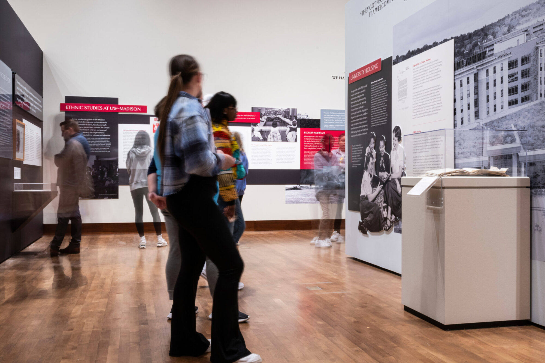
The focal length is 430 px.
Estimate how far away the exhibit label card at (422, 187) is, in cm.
273.0
